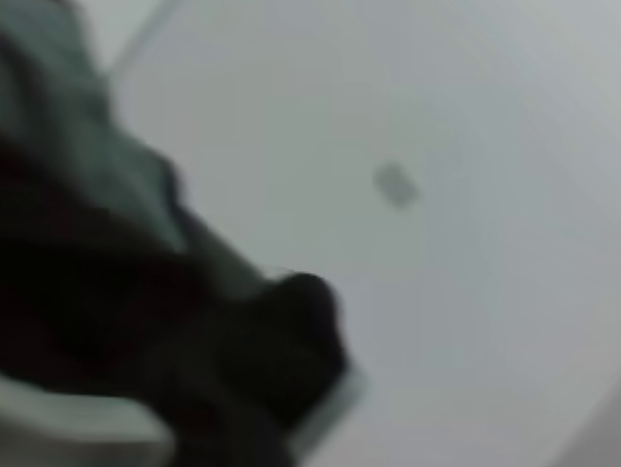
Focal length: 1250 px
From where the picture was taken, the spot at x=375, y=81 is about 79.7 cm away.
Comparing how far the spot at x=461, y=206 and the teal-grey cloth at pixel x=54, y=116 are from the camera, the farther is the spot at x=461, y=206.
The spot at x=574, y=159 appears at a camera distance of 80.9 cm.
